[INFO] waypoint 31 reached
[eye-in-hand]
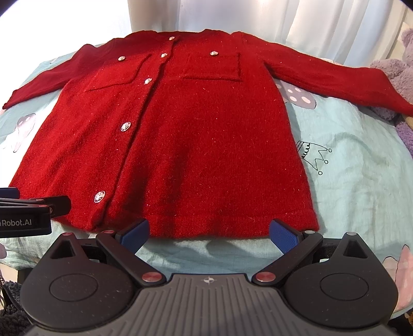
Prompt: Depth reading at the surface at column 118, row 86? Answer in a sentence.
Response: The surface at column 118, row 86 appears at a camera distance of 29.7 centimeters.

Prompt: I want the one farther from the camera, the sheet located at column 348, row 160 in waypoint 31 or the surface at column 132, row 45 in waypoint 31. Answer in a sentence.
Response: In terms of distance to the camera, between the sheet located at column 348, row 160 in waypoint 31 and the surface at column 132, row 45 in waypoint 31 the larger belongs to the surface at column 132, row 45 in waypoint 31.

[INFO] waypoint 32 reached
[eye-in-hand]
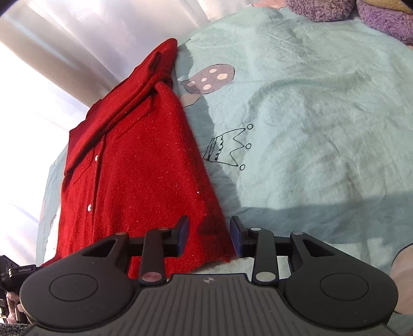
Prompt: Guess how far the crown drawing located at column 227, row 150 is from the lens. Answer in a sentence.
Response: The crown drawing located at column 227, row 150 has a depth from the camera of 20.8 centimeters.

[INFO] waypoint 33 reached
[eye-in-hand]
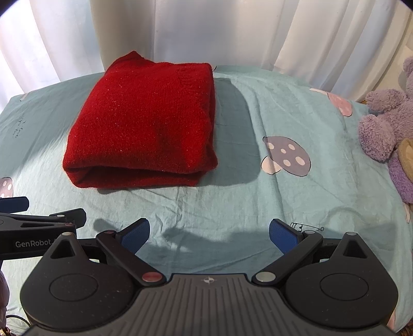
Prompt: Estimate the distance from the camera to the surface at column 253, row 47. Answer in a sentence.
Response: The scene depth at the surface at column 253, row 47 is 44.3 centimeters.

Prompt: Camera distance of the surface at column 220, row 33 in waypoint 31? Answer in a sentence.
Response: The surface at column 220, row 33 in waypoint 31 is at a depth of 41.8 centimeters.

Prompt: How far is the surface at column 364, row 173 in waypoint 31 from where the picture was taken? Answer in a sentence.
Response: The distance between the lens and the surface at column 364, row 173 in waypoint 31 is 22.3 centimeters.

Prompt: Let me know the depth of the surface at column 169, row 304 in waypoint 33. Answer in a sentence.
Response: Relative to the camera, the surface at column 169, row 304 in waypoint 33 sits at a depth of 4.5 centimeters.

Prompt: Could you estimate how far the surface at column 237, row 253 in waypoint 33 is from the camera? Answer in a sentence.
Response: The surface at column 237, row 253 in waypoint 33 is at a depth of 23.4 centimeters.

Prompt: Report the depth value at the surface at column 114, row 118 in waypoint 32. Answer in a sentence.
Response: From the lens, the surface at column 114, row 118 in waypoint 32 is about 36.1 centimeters away.

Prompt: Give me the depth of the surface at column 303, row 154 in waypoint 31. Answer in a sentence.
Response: The surface at column 303, row 154 in waypoint 31 lies at roughly 25.0 centimeters from the camera.

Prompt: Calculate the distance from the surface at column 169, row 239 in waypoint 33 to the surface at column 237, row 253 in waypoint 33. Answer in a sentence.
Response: Going straight from the surface at column 169, row 239 in waypoint 33 to the surface at column 237, row 253 in waypoint 33 covers 9.0 centimeters.

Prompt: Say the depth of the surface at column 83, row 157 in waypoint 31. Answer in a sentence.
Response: Measured from the camera, the surface at column 83, row 157 in waypoint 31 is 22.3 centimeters away.

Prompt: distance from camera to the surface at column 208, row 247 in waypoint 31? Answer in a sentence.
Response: As far as I can tell, the surface at column 208, row 247 in waypoint 31 is 18.4 centimeters from the camera.

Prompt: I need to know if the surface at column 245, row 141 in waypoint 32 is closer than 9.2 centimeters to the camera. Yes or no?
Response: No.

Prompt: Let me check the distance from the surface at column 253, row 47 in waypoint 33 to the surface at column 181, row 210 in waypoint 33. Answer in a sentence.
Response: The vector from the surface at column 253, row 47 in waypoint 33 to the surface at column 181, row 210 in waypoint 33 has a length of 47.8 centimeters.

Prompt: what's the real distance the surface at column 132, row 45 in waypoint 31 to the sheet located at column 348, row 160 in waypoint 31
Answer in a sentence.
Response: The segment joining the surface at column 132, row 45 in waypoint 31 and the sheet located at column 348, row 160 in waypoint 31 has a length of 55.6 centimeters.

